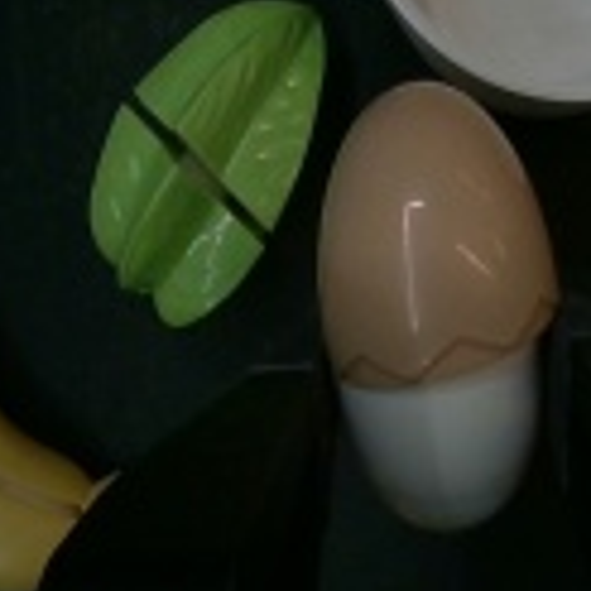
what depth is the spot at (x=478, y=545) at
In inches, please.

9.0 inches

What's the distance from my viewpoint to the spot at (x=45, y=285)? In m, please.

0.253 meters

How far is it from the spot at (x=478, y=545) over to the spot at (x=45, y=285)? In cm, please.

14.8 centimeters

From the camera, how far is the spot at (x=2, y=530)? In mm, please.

224 millimeters

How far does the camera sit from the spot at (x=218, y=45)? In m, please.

0.206 meters

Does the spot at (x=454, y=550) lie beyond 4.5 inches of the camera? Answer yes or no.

yes

